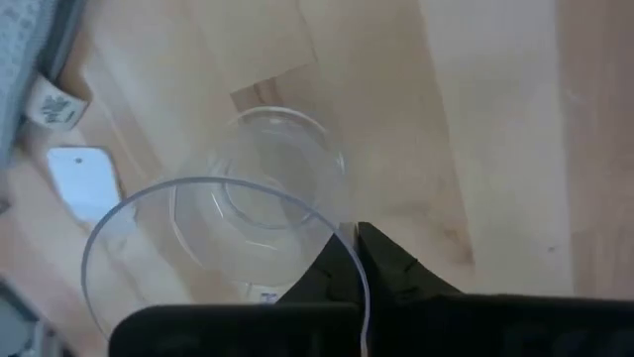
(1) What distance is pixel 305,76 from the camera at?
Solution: It's 13.7 cm away.
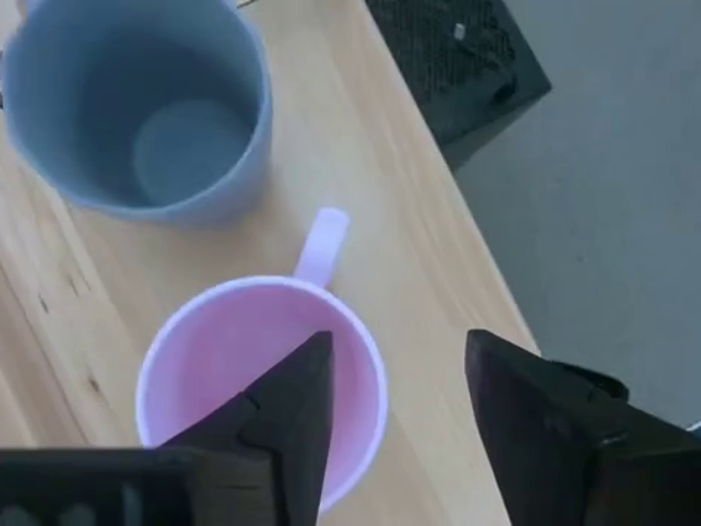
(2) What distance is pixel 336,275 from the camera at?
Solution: It's 25.8 cm away.
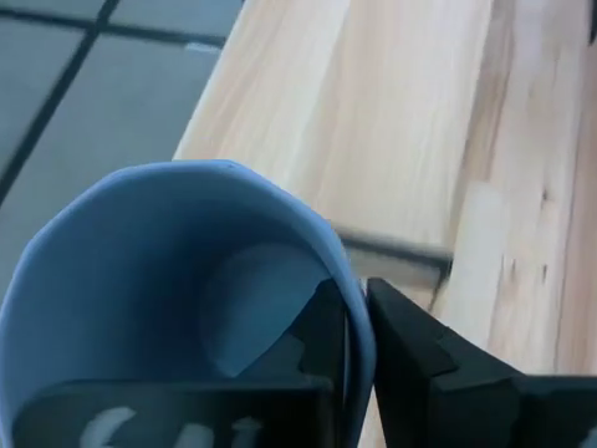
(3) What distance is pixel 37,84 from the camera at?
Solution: It's 183.5 cm away.
